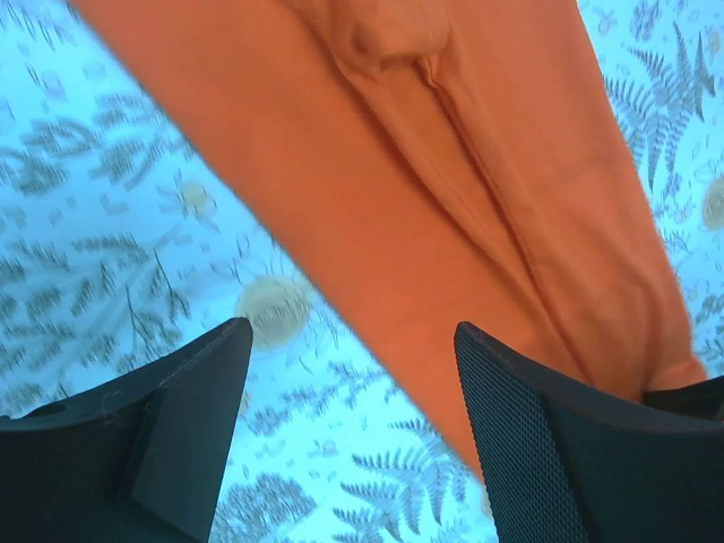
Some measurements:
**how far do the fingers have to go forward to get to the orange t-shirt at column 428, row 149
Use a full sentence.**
Counting only the direction the gripper points, the orange t-shirt at column 428, row 149 is ahead of the jaw tips by 124 millimetres.

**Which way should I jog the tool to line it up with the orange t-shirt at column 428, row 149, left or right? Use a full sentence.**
Aligning the TCP with the orange t-shirt at column 428, row 149 requires a shift to the right.

